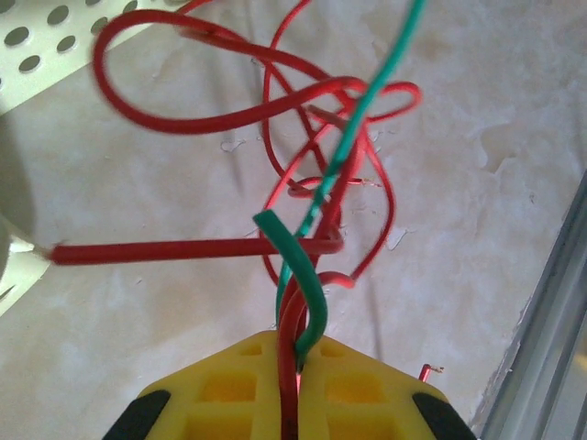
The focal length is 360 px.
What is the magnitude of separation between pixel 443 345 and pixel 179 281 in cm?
14.2

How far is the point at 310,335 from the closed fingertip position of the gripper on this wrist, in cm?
3.1

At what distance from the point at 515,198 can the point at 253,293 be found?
0.18m

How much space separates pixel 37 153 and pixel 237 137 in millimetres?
82

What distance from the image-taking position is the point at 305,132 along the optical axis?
0.612 feet

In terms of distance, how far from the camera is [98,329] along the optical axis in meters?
0.14

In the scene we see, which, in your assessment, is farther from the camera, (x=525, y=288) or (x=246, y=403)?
(x=525, y=288)

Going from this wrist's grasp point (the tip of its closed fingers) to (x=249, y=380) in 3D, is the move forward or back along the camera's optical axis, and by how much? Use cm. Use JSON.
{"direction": "back", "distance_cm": 2.3}

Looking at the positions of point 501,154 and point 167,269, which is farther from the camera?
point 501,154

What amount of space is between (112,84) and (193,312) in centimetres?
10.4

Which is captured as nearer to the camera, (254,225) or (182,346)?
(182,346)

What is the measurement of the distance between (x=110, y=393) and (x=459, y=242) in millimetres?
191

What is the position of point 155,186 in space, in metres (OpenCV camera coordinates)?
(-0.057, -0.016, 0.155)

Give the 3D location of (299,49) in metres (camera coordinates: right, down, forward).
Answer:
(0.007, -0.095, 0.195)

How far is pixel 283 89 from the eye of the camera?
0.612 feet

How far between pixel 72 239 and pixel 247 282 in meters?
0.07

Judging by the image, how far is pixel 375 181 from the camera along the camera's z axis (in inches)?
7.75

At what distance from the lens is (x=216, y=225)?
0.16m

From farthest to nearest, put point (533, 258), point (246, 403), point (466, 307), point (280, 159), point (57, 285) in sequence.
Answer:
point (533, 258)
point (466, 307)
point (280, 159)
point (57, 285)
point (246, 403)

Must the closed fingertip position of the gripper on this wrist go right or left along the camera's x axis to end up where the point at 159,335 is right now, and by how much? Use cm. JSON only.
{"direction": "left", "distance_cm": 5.3}

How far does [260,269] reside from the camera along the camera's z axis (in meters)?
0.17

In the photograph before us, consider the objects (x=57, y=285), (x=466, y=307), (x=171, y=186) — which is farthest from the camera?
(x=466, y=307)

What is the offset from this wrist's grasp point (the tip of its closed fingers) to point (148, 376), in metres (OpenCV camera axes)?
(-0.056, 0.026, 0.047)

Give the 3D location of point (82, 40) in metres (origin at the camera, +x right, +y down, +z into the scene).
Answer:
(-0.078, -0.070, 0.136)

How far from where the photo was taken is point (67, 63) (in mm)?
141

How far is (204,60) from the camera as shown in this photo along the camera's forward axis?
17.4 cm

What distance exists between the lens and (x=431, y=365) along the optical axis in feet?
0.62
